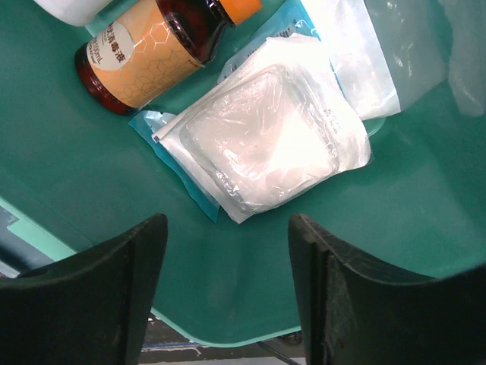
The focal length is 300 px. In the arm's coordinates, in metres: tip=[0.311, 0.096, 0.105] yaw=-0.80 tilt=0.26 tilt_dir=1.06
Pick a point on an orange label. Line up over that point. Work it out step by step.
Orange label: at (149, 49)
Where the gripper would land: (232, 179)
Gap right in the image ≈ -0.041 m
Gap up in the image ≈ 0.069 m
Image right, in the arm's axes = (cos(yaw), sin(yaw)) = (cos(-0.80), sin(-0.80)) = (0.697, -0.717)
Image up, in the arm's axes = (-sin(yaw), cos(yaw)) = (0.717, 0.697)
Move = gap right · image right + gap up · image up = -0.041 · (0.697, -0.717) + 0.069 · (0.717, 0.697) = (0.021, 0.077) m
Target = tip + move = (0.311, 0.096) + (0.021, 0.077) = (0.332, 0.173) m
Length of the move = √(0.021² + 0.077²) = 0.080 m
Lined up before moving (within 0.02 m)? 0.080 ≥ 0.02, so no
